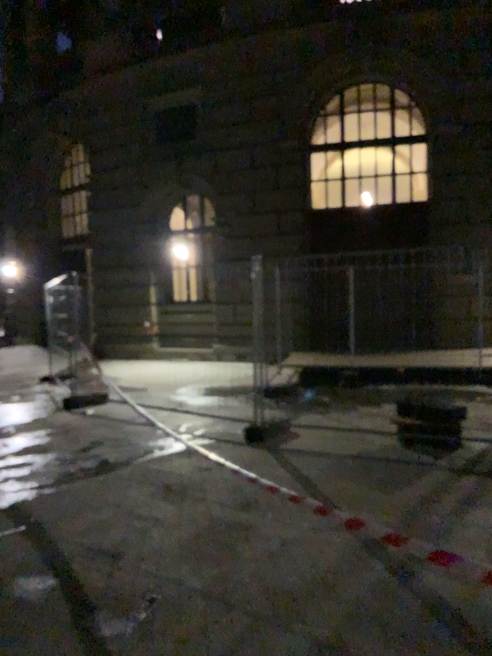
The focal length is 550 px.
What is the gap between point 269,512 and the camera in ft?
12.4

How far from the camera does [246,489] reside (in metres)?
4.28

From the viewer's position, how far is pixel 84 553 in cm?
318

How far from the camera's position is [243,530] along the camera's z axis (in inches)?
137

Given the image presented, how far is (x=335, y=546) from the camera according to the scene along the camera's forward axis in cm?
326

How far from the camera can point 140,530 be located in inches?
138

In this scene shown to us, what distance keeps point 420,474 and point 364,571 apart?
1767 mm

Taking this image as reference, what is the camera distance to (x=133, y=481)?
4.45 meters

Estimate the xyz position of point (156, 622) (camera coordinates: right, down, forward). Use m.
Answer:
(-0.40, 1.36, 2.48)

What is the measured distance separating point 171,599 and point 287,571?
25.1 inches

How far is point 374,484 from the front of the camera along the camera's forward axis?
434 centimetres

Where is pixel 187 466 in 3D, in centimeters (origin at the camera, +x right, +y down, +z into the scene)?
(-51, 129, 491)

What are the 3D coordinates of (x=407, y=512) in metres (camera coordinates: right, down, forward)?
(1.13, 1.33, 3.83)

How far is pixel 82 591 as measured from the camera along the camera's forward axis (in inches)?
108
